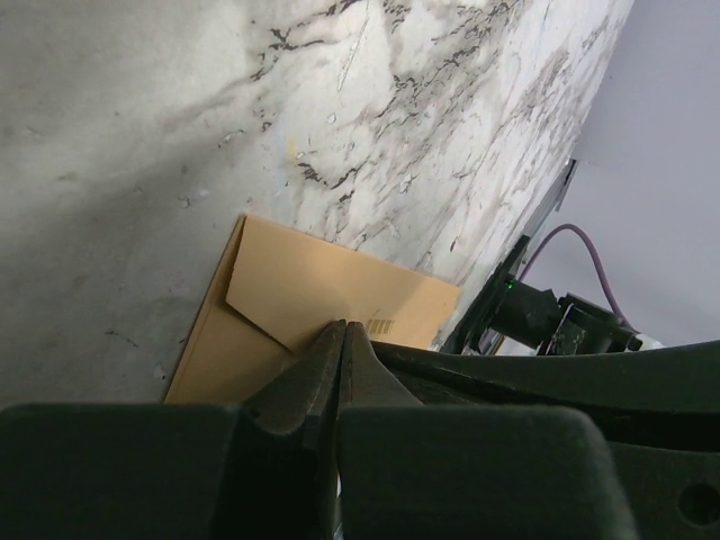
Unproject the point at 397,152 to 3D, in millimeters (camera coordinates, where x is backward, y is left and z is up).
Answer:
(-136, -10, 38)

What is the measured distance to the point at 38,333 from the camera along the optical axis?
62 millimetres

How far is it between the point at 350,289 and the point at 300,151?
0.061 meters

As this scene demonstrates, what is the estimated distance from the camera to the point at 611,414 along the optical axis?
109mm

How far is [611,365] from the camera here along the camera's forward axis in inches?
4.61

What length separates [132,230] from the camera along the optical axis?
0.221ft

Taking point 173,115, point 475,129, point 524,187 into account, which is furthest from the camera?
point 524,187

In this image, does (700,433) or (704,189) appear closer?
(700,433)

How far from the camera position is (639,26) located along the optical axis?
0.529 meters

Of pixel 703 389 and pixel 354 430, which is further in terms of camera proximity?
pixel 703 389

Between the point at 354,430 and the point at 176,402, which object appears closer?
the point at 354,430

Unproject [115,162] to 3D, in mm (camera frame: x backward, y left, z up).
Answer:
(-61, 34, 16)

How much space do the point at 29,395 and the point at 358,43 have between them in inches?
3.52

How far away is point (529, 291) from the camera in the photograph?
0.476 m

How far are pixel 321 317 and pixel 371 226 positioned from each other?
0.111 feet

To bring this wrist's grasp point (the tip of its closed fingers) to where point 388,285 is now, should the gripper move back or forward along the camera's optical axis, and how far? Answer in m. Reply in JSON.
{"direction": "forward", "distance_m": 0.030}

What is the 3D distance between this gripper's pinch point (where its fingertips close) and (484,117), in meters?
0.120

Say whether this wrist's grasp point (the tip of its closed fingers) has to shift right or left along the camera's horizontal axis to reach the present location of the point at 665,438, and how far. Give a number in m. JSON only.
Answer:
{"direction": "right", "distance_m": 0.076}

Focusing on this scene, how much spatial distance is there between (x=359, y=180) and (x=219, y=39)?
0.200ft

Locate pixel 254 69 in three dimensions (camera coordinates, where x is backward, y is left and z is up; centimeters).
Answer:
(-7.4, 1.9, 3.5)

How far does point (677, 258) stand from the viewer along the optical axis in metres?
0.663

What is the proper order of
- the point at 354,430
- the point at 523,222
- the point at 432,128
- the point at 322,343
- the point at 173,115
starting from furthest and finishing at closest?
the point at 523,222 → the point at 432,128 → the point at 322,343 → the point at 173,115 → the point at 354,430

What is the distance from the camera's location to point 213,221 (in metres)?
0.082

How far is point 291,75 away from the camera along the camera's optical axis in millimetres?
83

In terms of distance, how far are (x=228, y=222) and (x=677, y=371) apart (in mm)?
108

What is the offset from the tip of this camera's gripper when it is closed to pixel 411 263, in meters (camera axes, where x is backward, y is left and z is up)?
(-0.049, -0.028, 0.024)

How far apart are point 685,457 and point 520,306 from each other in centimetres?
39.2
